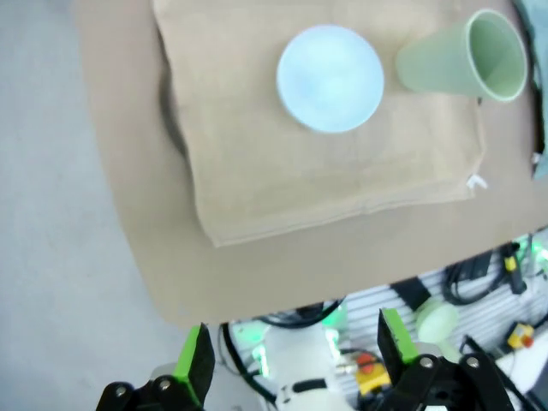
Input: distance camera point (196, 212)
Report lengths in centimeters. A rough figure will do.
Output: The camera is 38 centimeters from point (196, 212).
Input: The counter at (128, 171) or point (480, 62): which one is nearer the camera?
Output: Point (480, 62), I think.
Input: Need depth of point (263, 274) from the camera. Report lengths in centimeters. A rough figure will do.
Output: I'd say 43 centimeters.
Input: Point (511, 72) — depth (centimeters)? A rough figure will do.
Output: I'd estimate 21 centimeters.
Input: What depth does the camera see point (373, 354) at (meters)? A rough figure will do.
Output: Approximately 0.65 meters.
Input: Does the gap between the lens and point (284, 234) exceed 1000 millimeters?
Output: No.
